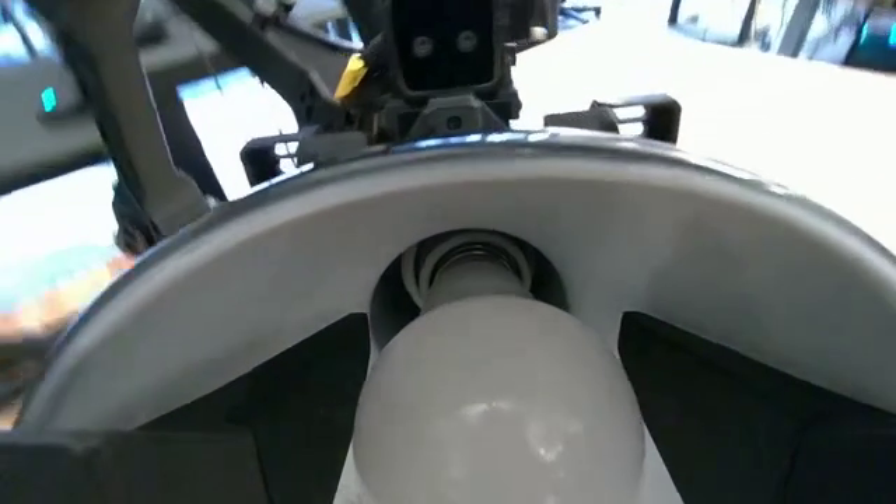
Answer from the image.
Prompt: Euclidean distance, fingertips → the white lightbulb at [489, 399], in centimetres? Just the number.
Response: 4.1

